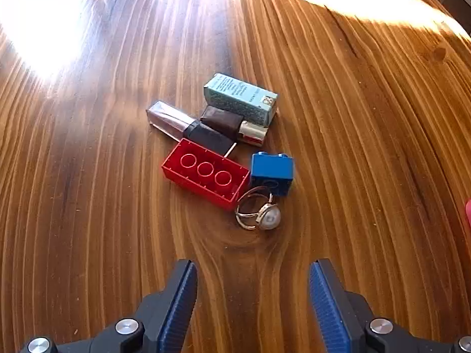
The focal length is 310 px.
Question: Width of the blue brick at x=273, y=172 please. In centimetres, please. Digits only.
Answer: 3.1

Question: Which is nearer to us in this shot, the blue brick at x=273, y=172 or the teal box at x=226, y=93?
Answer: blue brick

Question: Along the viewing direction, how far away is the lipstick at x=170, y=120, in centimetres? Digits only.
Answer: 25.7

